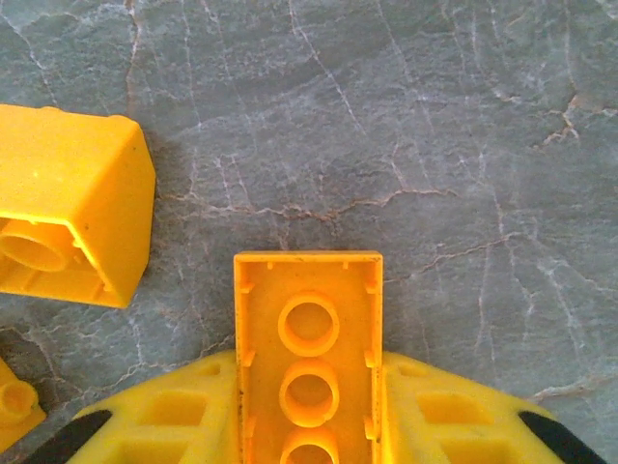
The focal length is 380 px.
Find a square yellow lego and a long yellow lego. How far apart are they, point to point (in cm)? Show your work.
Square yellow lego: at (68, 217), depth ≈ 6.3 cm
Long yellow lego: at (309, 329), depth ≈ 8.6 cm
Offset in the image plane ≈ 4.7 cm
Depth offset = 8.6 − 6.3 = 2.3 cm
Total distance = √(offset in the image plane² + depth offset²) = √(4.7² + 2.3²) = 5.2 cm
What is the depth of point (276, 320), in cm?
8.6
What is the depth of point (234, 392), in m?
0.071
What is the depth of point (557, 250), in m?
0.092
